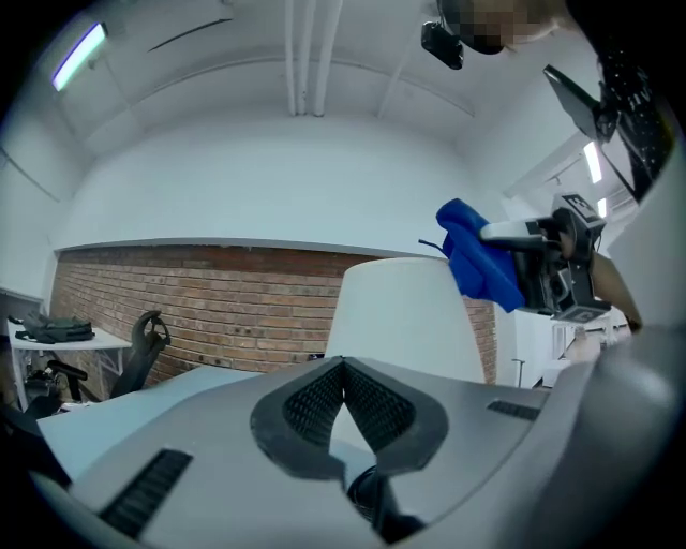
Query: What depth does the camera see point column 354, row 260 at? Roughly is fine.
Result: 98 centimeters
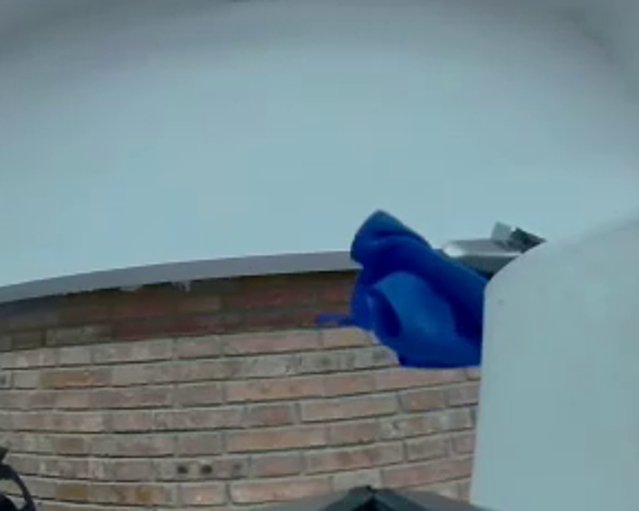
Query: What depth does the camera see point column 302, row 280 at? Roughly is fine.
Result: 89 centimeters
